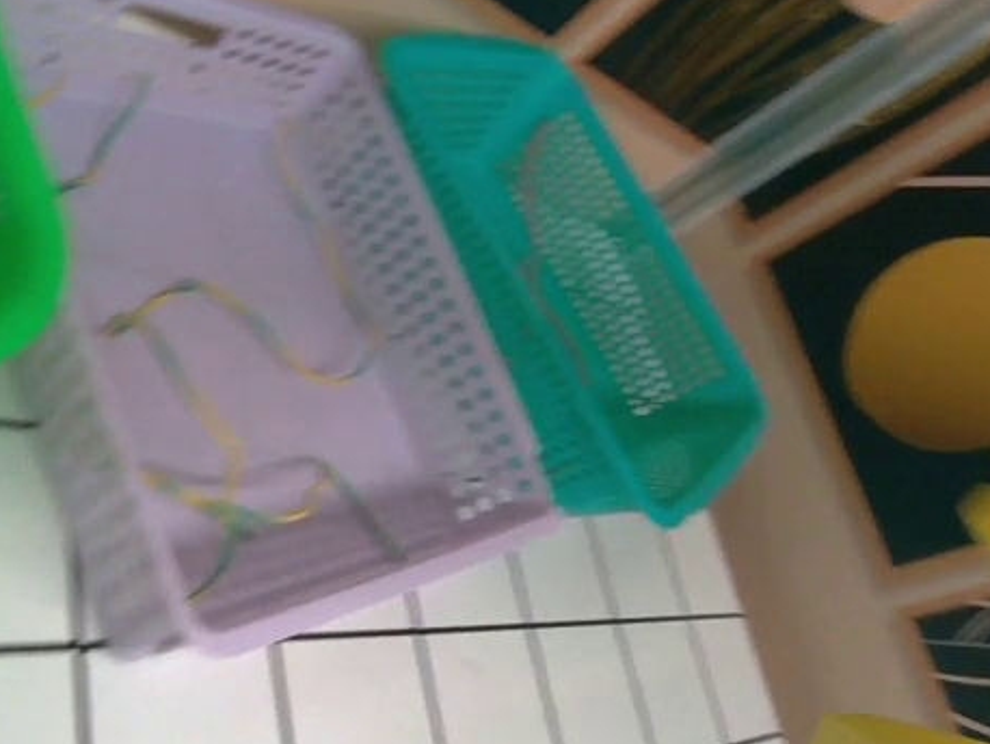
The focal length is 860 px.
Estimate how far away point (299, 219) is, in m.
0.562
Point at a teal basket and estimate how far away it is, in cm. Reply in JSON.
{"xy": [636, 383], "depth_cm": 72.1}
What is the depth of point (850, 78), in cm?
75.9
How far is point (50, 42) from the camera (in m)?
0.445
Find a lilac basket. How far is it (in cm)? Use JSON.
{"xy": [429, 435], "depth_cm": 54.5}
